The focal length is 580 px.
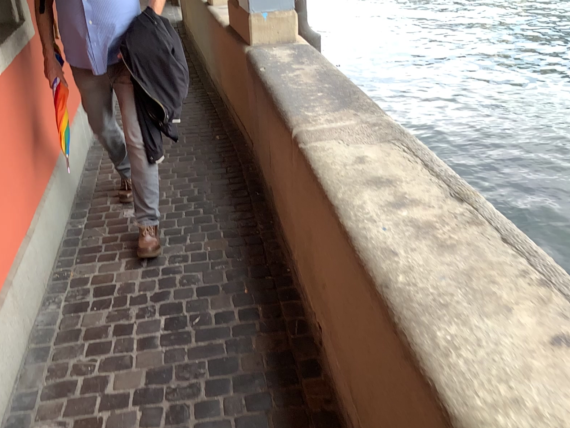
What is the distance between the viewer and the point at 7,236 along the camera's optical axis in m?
2.12

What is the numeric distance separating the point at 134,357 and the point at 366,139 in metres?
1.15

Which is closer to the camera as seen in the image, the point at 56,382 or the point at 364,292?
the point at 364,292

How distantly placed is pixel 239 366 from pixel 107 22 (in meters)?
1.56

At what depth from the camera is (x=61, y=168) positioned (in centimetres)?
310

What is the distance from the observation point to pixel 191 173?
11.8 feet

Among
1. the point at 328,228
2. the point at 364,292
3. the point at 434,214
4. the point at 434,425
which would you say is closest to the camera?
the point at 434,425

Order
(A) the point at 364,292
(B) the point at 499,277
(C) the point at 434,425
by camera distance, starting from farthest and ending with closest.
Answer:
(A) the point at 364,292 → (B) the point at 499,277 → (C) the point at 434,425

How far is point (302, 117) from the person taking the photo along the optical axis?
2317 mm

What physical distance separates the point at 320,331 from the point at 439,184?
0.68 metres

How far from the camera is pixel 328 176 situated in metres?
1.81

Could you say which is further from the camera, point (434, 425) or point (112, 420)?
point (112, 420)

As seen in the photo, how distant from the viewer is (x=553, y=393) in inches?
38.5

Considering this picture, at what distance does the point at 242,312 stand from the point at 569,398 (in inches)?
57.4

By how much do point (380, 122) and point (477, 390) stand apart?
139 centimetres

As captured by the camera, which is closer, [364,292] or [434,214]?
[364,292]

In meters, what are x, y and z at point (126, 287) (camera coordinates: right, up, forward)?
(-0.69, -0.32, 2.46)

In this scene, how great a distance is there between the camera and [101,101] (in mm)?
2828

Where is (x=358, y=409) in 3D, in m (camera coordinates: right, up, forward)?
(0.21, -0.55, 1.60)

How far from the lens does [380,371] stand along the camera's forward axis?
1316 mm

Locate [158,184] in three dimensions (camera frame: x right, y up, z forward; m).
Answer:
(-0.63, 0.15, 2.87)

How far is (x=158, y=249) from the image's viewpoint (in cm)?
273

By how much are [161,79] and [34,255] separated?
0.94 m
